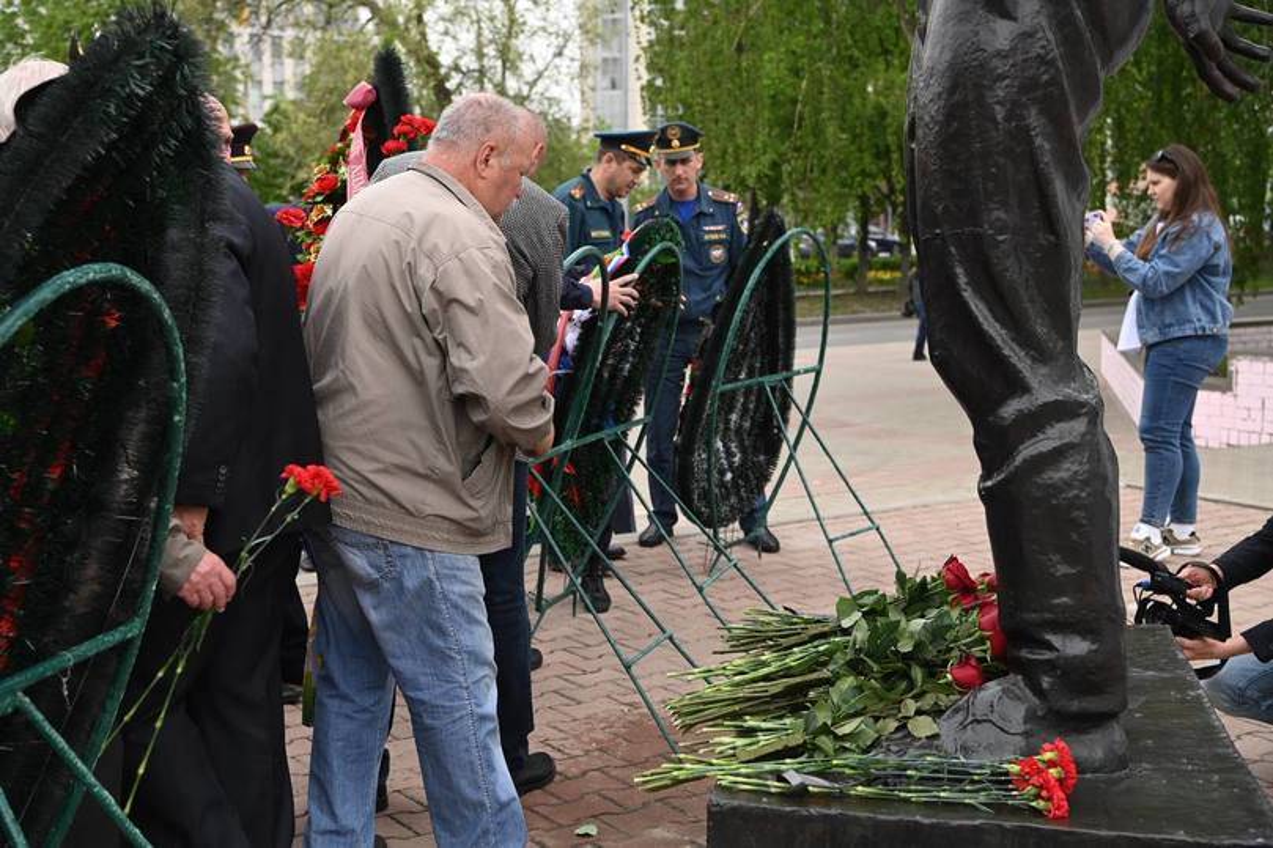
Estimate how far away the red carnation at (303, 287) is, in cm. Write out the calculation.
Opposite edges: (309, 261), (300, 309)
Actual span ≈ 13.3 cm
Span in pixels = √((309 − 300)² + (309 − 261)²) = 49 px
Focal length ≈ 1550 px
Distance = focal length × actual span / span in pixels = 1550 × 13.3 / 49 = 420.7 cm
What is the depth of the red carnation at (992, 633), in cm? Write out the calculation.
Opposite edges: (985, 600), (1000, 659)
Actual span ≈ 14.7 cm
Span in pixels = √((1000 − 985)² + (659 − 600)²) = 61 px
Distance = focal length × actual span / span in pixels = 1550 × 14.7 / 61 = 373.5 cm
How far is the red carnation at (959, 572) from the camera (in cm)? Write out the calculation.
Opposite edges: (949, 557), (973, 593)
Actual span ≈ 11.9 cm
Span in pixels = √((973 − 949)² + (593 − 557)²) = 43 px
Distance = focal length × actual span / span in pixels = 1550 × 11.9 / 43 = 429.0 cm
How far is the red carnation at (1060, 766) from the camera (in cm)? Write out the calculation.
Opposite edges: (1043, 744), (1075, 787)
Actual span ≈ 11.2 cm
Span in pixels = √((1075 − 1043)² + (787 − 744)²) = 54 px
Distance = focal length × actual span / span in pixels = 1550 × 11.2 / 54 = 321.5 cm
